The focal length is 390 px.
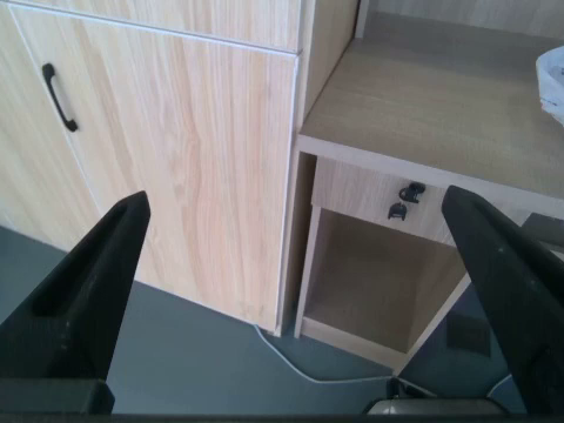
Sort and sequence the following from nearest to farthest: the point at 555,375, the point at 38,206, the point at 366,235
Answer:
1. the point at 555,375
2. the point at 38,206
3. the point at 366,235

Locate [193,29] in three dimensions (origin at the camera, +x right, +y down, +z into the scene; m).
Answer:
(-0.111, -0.225, 0.482)

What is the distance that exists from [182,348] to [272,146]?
69.1cm

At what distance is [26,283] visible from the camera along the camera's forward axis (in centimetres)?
111.6

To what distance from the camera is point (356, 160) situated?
536 mm

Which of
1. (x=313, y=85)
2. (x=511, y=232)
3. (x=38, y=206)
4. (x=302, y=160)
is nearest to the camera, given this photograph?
(x=511, y=232)

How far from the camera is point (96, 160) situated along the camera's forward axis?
0.728 metres

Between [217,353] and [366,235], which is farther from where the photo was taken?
[366,235]

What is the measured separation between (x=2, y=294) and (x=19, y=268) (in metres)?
0.090

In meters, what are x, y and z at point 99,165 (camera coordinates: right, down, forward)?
(-0.356, -0.088, 0.737)

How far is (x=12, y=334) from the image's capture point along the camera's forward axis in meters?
0.074

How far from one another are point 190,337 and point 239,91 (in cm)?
74.7

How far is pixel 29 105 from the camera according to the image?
2.244 ft

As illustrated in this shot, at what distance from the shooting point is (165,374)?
38.35 inches

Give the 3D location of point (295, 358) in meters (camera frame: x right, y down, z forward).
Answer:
(0.035, 0.393, 1.015)

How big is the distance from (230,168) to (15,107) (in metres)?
0.442

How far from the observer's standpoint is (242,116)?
1.806ft

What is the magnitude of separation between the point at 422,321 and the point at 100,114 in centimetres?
75.4

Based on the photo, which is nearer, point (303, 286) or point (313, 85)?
point (313, 85)

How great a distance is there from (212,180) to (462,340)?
811mm

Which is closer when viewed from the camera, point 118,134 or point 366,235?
point 118,134

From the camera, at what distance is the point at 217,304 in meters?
0.975

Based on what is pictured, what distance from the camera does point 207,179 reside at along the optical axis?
664 millimetres
